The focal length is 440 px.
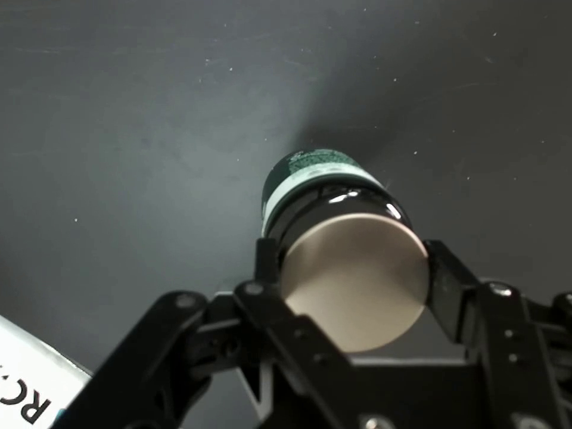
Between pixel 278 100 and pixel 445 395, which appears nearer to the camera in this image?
pixel 445 395

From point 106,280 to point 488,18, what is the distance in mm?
368

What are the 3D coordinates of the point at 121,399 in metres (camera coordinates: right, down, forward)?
(-0.031, 0.035, 0.082)

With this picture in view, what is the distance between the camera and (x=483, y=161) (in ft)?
1.112

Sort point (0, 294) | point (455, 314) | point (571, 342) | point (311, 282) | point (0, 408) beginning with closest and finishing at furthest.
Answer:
point (571, 342), point (455, 314), point (311, 282), point (0, 408), point (0, 294)

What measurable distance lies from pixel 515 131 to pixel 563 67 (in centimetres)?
5.2

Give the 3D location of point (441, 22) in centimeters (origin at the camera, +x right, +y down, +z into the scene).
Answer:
(10.9, -13.5, 31.2)

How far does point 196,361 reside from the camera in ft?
0.371

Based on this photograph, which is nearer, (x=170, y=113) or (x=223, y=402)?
(x=170, y=113)

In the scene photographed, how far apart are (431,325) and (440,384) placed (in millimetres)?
311

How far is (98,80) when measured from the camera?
0.333 metres

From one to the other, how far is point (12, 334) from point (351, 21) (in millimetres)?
406

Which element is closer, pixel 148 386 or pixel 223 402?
pixel 148 386

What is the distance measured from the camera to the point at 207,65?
1.072 feet

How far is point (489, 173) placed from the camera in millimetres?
341

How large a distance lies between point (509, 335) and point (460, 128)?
10.45 inches

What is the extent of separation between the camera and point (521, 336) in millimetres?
97

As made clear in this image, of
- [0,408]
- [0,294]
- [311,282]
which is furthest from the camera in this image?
[0,294]

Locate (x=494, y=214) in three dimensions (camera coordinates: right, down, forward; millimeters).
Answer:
(165, 0, 351)

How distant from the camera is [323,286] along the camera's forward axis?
0.518 feet

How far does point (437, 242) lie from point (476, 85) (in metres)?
0.211

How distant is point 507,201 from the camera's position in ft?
1.139

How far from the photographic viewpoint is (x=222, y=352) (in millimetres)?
116
